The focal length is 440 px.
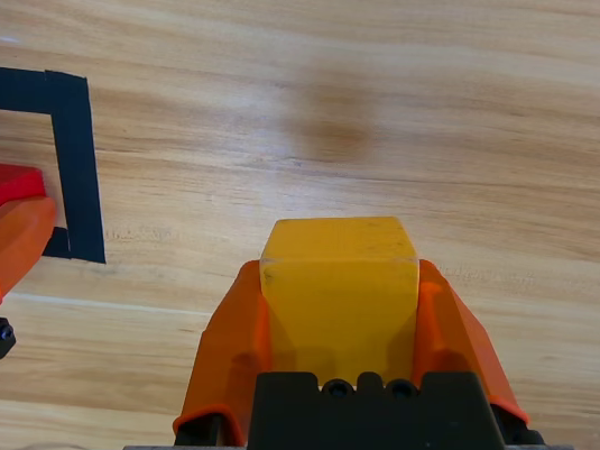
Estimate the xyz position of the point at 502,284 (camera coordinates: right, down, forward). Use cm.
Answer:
(12.1, 3.5, 25.4)

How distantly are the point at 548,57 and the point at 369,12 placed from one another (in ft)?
0.286

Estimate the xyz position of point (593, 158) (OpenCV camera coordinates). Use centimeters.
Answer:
(15.3, -3.4, 22.2)

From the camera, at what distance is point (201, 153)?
0.231 m

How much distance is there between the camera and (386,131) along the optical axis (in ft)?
0.728

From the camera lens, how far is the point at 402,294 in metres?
0.118

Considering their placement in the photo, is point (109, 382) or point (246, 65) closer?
point (246, 65)

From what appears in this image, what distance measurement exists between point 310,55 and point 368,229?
110 mm

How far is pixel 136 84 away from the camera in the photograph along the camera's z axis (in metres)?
0.219

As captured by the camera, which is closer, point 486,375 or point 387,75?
point 486,375

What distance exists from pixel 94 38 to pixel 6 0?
3.9 cm

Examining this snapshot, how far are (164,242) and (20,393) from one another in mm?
166

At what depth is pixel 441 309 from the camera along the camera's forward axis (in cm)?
11.3

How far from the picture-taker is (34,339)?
0.284m

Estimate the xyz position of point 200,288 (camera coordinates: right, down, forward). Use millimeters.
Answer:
(-59, 38, 264)

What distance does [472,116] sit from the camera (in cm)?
21.7

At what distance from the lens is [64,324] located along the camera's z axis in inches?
10.97

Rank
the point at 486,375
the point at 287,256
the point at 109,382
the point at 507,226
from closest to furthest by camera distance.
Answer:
the point at 486,375, the point at 287,256, the point at 507,226, the point at 109,382

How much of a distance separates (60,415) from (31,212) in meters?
0.177

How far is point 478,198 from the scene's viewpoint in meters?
0.234

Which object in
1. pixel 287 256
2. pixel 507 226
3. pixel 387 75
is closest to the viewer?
pixel 287 256

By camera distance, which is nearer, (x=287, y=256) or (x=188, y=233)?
(x=287, y=256)

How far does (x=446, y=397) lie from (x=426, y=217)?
174 millimetres
